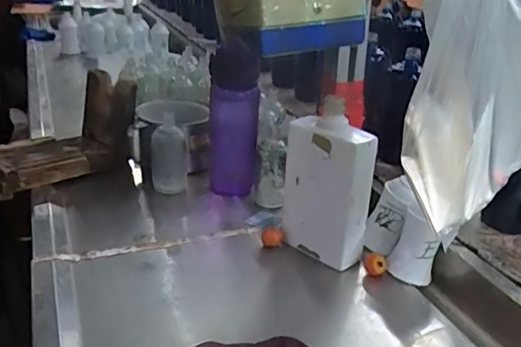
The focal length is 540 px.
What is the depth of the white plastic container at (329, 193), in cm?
67.5
